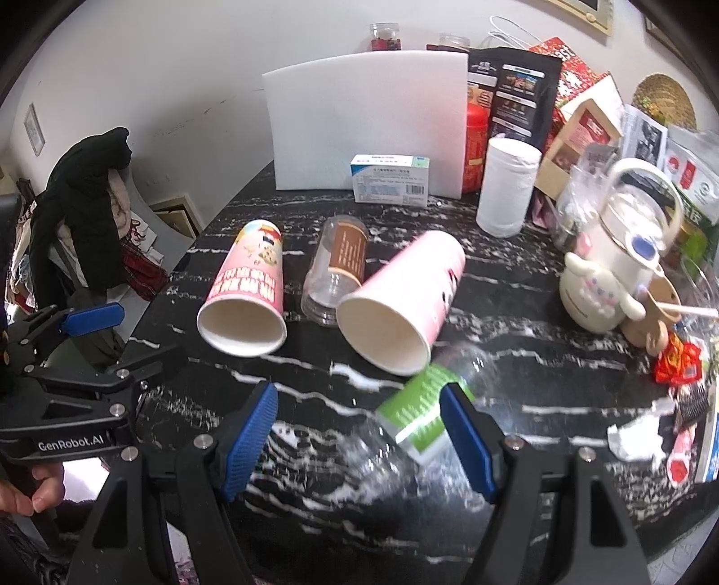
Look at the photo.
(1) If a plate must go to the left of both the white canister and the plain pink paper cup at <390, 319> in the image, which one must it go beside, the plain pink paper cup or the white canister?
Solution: The plain pink paper cup
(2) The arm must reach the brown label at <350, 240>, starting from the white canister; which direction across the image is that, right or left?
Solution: Left
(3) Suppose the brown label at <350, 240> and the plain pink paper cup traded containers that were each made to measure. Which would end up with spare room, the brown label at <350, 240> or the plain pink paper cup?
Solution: The brown label
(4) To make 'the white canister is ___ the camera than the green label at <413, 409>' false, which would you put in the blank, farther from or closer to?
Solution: Closer to
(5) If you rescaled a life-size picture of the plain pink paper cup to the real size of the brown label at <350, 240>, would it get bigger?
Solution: No
